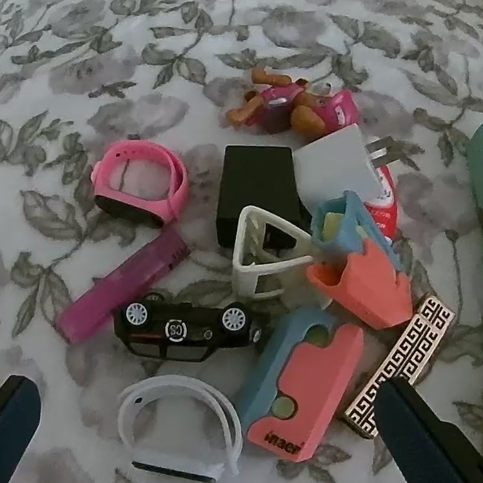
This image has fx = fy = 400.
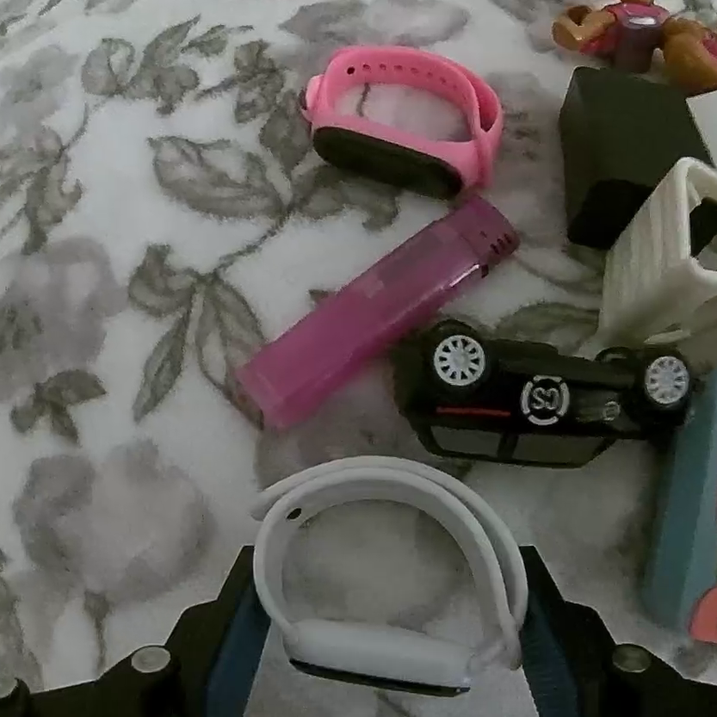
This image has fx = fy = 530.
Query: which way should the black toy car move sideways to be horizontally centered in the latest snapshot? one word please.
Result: Left
